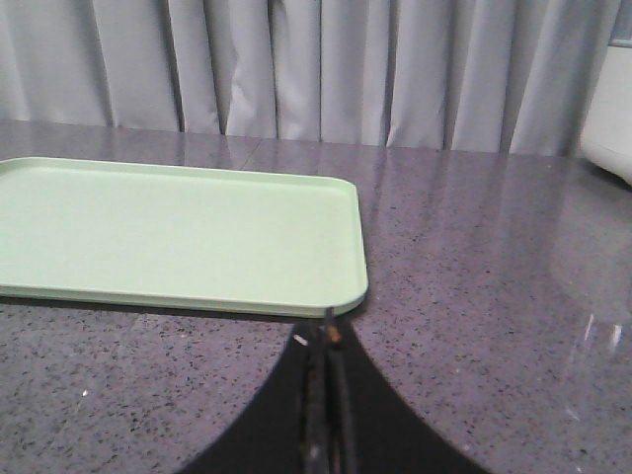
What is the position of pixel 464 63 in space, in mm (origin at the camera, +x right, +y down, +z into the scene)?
(214, -228, 691)

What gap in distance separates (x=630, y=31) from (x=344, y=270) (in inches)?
21.85

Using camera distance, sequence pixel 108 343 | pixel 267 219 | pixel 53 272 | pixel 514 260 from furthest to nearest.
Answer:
1. pixel 267 219
2. pixel 514 260
3. pixel 53 272
4. pixel 108 343

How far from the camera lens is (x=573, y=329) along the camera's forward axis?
307 millimetres

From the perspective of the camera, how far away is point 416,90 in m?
0.705

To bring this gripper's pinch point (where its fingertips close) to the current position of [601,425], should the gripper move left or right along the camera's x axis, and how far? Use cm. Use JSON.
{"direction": "right", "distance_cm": 13.5}

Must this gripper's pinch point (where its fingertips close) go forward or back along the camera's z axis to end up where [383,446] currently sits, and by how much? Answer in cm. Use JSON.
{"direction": "back", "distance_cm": 5.0}

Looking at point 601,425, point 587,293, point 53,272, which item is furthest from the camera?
point 587,293

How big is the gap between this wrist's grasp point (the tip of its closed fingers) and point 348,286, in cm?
21.7

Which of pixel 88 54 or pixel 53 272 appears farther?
pixel 88 54

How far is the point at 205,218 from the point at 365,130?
38.8 centimetres

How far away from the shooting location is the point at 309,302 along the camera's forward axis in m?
0.312

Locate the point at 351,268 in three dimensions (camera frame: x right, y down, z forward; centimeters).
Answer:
(2.8, 3.2, 35.9)

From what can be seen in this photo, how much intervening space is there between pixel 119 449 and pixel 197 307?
10.1cm

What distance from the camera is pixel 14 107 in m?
0.768

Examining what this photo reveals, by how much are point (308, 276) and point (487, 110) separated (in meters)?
0.492

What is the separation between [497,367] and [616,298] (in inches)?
5.46

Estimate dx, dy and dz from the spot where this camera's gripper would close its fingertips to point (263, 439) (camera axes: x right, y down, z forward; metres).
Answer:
(-0.010, -0.002, -0.048)

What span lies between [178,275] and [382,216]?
20.8 centimetres

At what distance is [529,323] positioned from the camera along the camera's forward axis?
1.016ft

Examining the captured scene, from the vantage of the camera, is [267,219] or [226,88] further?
[226,88]

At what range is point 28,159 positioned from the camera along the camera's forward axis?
51.7 centimetres

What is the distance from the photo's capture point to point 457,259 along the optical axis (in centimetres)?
38.9

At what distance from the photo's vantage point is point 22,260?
0.336 meters

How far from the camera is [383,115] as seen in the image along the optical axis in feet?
2.377

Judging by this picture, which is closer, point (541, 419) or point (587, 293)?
point (541, 419)

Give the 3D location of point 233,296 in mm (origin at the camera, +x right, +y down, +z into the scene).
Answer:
(-51, 46, 311)
